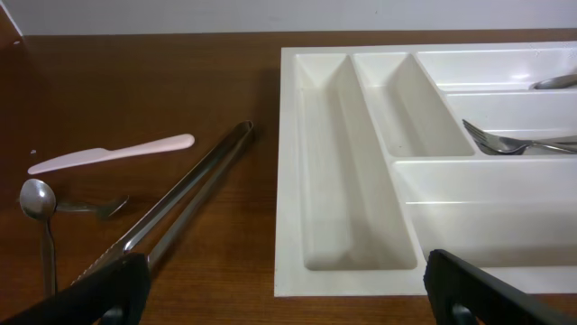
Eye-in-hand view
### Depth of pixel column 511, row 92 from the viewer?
From the viewpoint of this photo, pixel column 511, row 92 is 32.4 centimeters away.

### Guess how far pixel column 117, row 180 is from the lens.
The image puts pixel column 117, row 180 at a depth of 30.3 centimeters.

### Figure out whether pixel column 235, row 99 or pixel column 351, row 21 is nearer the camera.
Between pixel column 351, row 21 and pixel column 235, row 99, the one more in the foreground is pixel column 235, row 99.

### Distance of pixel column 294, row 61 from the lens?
The depth at pixel column 294, row 61 is 37.8 centimeters.

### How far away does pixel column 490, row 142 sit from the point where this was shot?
Pixel column 490, row 142 appears at a camera distance of 32.8 centimeters.

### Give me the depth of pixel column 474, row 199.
Along the camera's viewing axis, pixel column 474, row 199 is 27.3 centimeters out.

